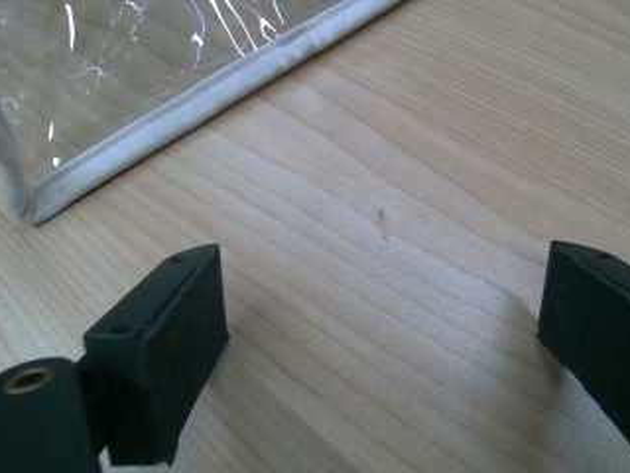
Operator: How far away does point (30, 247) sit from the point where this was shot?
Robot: 0.123 m from the camera.
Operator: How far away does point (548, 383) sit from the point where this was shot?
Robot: 0.095 m from the camera.
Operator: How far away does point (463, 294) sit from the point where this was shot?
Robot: 0.107 m from the camera.
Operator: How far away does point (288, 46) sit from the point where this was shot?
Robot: 0.149 m from the camera.
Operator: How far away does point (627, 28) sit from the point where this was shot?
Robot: 0.153 m from the camera.
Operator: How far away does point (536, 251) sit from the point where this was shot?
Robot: 0.112 m from the camera.
